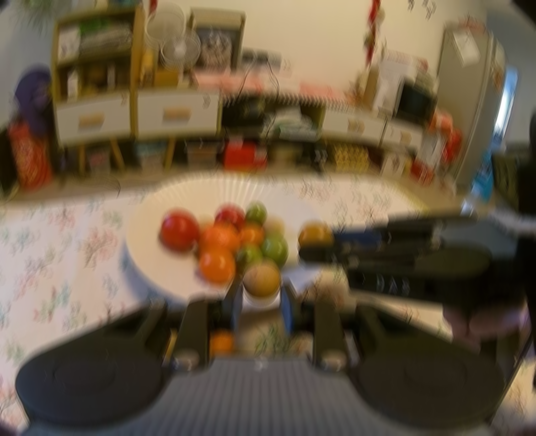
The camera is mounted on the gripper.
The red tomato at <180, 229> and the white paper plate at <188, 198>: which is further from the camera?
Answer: white paper plate
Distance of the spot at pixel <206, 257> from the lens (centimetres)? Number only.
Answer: 20.6
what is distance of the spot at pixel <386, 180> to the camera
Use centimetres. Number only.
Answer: 142.8
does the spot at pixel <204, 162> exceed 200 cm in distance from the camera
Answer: No.
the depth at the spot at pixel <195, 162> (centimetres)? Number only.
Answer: 113.9
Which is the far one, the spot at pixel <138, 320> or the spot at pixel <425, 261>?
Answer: spot at pixel <425, 261>
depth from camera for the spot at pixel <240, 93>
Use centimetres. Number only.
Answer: 97.0
